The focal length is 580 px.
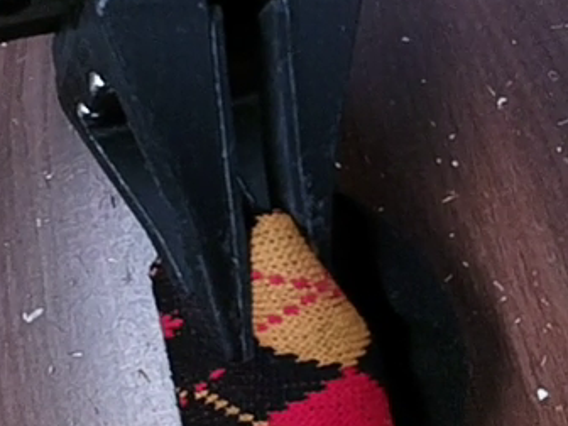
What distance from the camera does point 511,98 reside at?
0.17 m

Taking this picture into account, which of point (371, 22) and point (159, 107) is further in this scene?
point (371, 22)

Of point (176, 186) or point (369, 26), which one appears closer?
point (176, 186)

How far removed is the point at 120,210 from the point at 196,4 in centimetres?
10.2

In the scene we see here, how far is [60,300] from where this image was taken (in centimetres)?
17.4

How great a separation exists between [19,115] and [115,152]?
0.10m

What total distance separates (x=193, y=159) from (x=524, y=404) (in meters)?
0.11

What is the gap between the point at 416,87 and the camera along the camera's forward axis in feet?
0.59

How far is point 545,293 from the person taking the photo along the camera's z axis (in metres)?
0.15

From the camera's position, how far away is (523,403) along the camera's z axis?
13.9 centimetres

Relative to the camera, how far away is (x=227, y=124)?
0.10 metres

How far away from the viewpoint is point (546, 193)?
159mm

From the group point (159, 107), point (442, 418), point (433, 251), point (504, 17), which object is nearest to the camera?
point (159, 107)

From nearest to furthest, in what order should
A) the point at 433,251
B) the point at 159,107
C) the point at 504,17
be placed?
the point at 159,107
the point at 433,251
the point at 504,17

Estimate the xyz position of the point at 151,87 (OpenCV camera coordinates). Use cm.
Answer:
(-2.3, -2.1, 9.4)

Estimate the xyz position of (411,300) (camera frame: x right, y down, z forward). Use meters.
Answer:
(0.029, 0.020, 0.127)

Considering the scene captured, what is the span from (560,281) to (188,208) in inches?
4.24

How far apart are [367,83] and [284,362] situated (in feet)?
0.35

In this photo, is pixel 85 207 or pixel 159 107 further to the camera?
pixel 85 207

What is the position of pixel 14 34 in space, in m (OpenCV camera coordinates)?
(-0.063, -0.040, 0.119)

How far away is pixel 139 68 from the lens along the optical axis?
0.304 ft

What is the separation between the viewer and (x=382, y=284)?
0.13 meters
